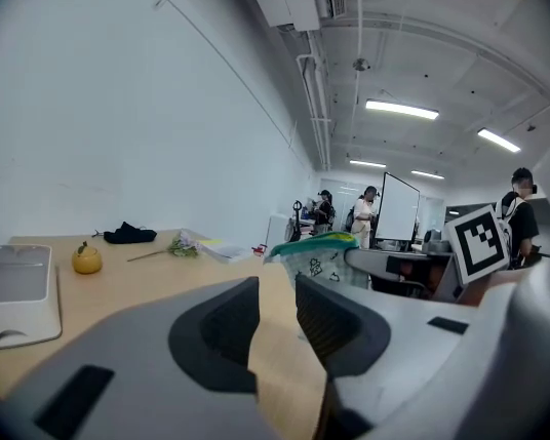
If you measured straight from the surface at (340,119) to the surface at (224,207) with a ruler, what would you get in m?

4.23

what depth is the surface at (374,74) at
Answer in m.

1.78

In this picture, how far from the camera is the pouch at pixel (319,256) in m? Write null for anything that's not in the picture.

0.23

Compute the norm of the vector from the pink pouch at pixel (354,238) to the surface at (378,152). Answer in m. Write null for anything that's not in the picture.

null

